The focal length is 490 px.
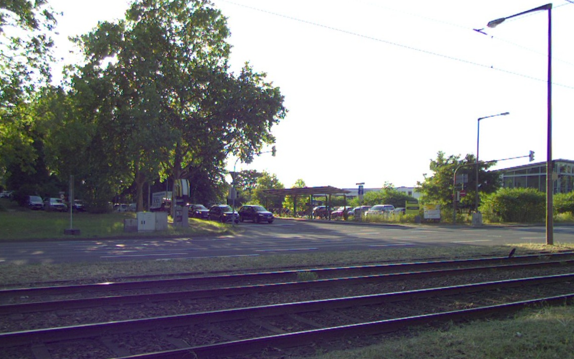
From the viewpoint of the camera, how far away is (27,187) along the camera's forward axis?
200ft

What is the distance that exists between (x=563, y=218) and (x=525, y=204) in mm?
5942

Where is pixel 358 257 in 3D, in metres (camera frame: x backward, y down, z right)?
(-14.33, 2.16, 1.99)

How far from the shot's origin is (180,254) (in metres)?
14.9

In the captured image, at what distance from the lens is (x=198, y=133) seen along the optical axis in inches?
1591

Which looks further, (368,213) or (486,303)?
(368,213)

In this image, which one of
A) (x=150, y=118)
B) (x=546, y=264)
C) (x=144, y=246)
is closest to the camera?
(x=546, y=264)

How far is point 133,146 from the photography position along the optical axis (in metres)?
38.2

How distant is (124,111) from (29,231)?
1455 centimetres

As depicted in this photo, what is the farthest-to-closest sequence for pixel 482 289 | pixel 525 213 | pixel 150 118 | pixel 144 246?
pixel 525 213, pixel 150 118, pixel 144 246, pixel 482 289

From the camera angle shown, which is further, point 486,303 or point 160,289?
point 160,289

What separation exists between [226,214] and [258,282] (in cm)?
3472

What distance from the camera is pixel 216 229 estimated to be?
3159cm

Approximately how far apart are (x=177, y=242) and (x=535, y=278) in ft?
45.0

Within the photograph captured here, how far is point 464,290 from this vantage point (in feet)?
31.9

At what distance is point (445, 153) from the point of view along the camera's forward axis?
179 ft

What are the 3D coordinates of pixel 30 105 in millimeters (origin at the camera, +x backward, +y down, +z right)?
(-26553, -4153, -14736)

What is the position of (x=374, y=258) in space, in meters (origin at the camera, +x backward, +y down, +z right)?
(-14.49, 2.21, 2.48)

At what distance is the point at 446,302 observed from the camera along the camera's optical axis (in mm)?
8604

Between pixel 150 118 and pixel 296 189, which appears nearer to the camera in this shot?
pixel 150 118

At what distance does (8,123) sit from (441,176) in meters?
42.5

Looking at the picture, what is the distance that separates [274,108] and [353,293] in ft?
104

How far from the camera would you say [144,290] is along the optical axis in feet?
29.1
